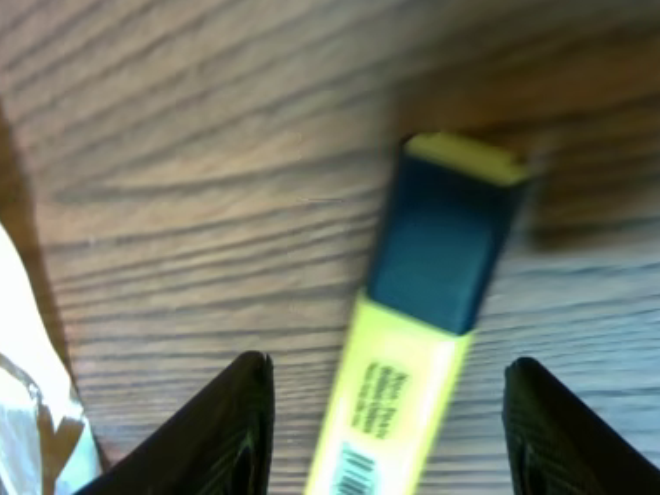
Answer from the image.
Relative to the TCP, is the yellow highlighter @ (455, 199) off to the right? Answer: Yes
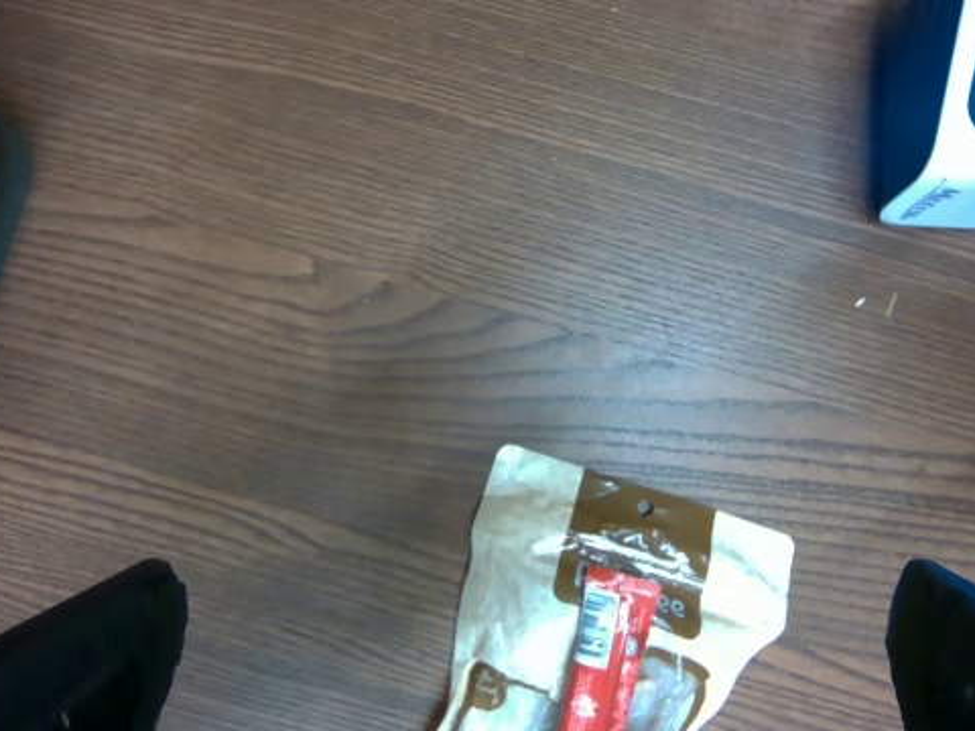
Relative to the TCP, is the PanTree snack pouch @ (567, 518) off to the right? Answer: Yes
